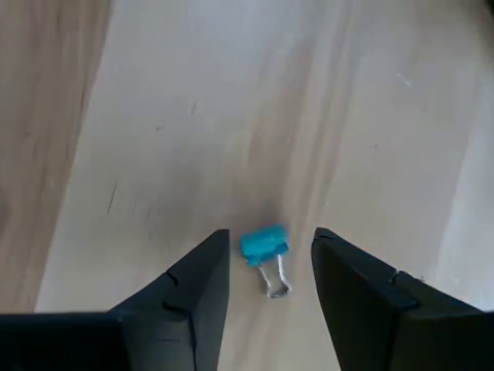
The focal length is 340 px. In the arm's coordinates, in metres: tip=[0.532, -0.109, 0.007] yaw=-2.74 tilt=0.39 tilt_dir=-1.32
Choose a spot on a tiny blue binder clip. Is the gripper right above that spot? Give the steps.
Tiny blue binder clip: at (265, 245)
Where the gripper would land: (276, 243)
Gap right in the picture ≈ -0.004 m
Gap up in the picture ≈ -0.002 m
Picture right, in the arm's axes = (cos(yaw), sin(yaw)) = (cos(-2.74), sin(-2.74)) = (-0.920, -0.391)
Picture up, in the arm's axes = (-sin(yaw), cos(yaw)) = (0.391, -0.920)
Move = gap right × picture right + gap up × picture up = -0.004 × (-0.920, -0.391) + (-0.002) × (0.391, -0.920) = (0.003, 0.003) m
Target = tip + move = (0.532, -0.109) + (0.003, 0.003) = (0.535, -0.106) m
Length of the move = √(0.003² + 0.003²) = 0.004 m
Lined up (within 0.02 m)? 0.004 < 0.02, so yes
